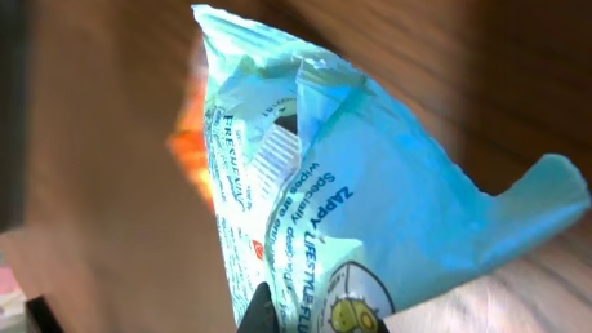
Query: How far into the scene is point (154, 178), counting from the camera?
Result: The camera is 29.4 cm from point (154, 178).
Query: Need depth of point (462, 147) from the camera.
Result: Point (462, 147) sits about 14.7 cm away.
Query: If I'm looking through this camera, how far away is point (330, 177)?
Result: About 7.7 cm.
